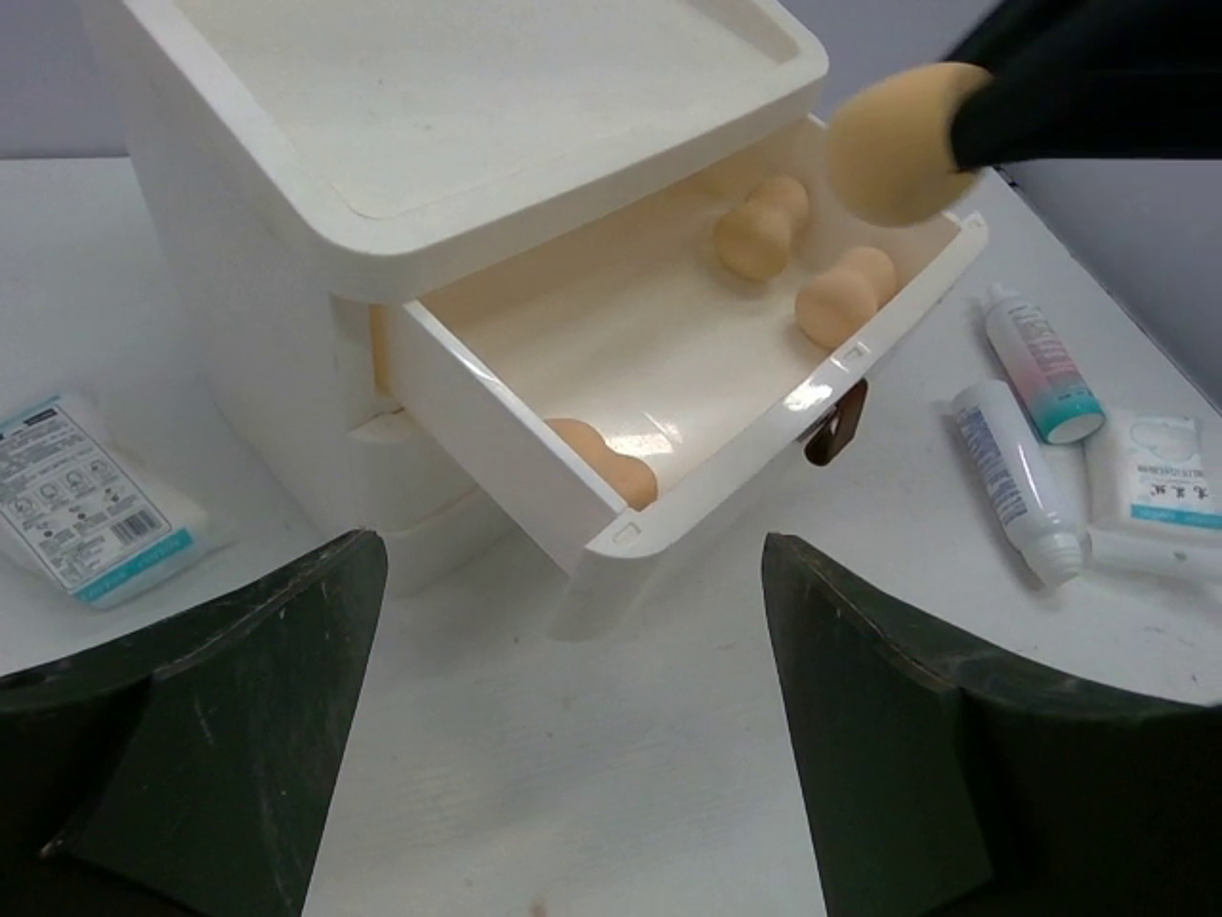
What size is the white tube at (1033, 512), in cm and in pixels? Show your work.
Actual size ~ 15.4 cm
Edges: (970, 389), (1068, 579)
Size in pixels = sqrt((1068 - 970)**2 + (579 - 389)**2) = 214 px
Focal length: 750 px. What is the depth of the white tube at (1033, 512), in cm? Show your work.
Distance from the camera = focal length * actual size / size in pixels = 750 * 15.4 / 214 = 54.0 cm
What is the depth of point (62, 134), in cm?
55.4
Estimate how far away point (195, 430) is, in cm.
45.6
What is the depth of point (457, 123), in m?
0.283
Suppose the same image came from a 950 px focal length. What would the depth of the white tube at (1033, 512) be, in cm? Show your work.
Distance from the camera = focal length * actual size / size in pixels = 950 * 15.4 / 214 = 68.4 cm
